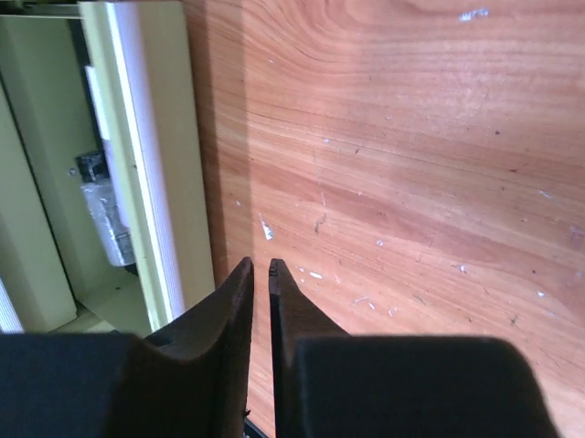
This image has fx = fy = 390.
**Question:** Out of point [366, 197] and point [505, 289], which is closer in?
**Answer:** point [505, 289]

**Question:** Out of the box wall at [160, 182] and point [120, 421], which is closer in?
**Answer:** point [120, 421]

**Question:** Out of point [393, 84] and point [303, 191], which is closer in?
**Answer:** point [393, 84]

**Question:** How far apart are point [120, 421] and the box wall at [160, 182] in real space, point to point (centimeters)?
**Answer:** about 18.9 centimeters

